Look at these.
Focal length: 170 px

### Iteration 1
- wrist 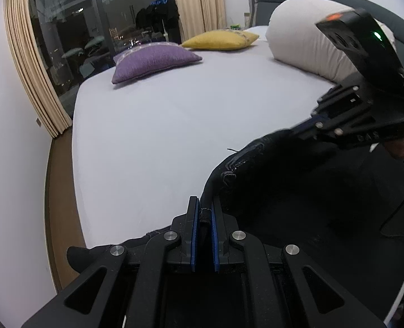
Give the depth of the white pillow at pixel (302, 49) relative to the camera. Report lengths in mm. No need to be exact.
571 mm.
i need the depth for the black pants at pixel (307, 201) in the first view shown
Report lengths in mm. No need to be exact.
226 mm.
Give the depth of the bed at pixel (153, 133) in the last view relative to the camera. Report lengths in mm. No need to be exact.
412 mm.

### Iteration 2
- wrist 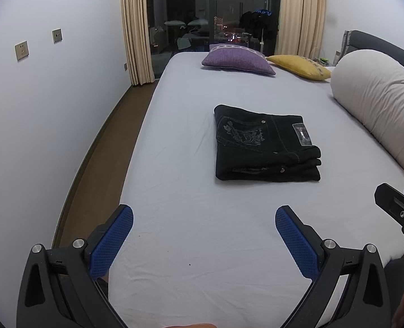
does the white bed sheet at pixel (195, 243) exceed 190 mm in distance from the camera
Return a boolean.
True
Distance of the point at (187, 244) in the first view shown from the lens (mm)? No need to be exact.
77 mm.
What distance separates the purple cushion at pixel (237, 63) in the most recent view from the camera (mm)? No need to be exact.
911 mm.
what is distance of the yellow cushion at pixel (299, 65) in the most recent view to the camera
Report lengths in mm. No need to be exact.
970 mm.
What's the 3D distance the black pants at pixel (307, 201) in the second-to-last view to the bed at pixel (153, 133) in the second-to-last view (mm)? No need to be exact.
361 mm.
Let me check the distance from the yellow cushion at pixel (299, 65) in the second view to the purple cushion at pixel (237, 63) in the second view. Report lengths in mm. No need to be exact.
506 mm.
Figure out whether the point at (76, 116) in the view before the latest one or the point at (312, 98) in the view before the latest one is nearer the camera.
The point at (312, 98) in the view before the latest one.
